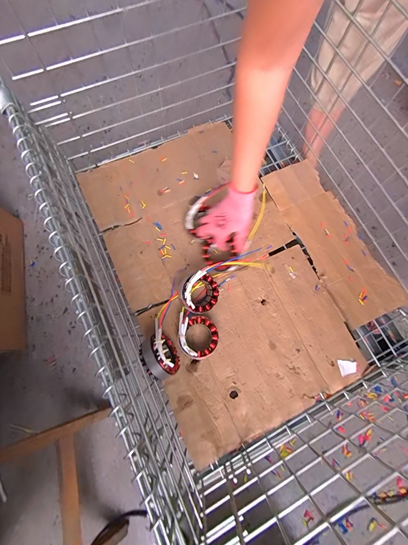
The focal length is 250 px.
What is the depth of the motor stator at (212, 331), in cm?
55.2
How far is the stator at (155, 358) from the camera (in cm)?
50.8
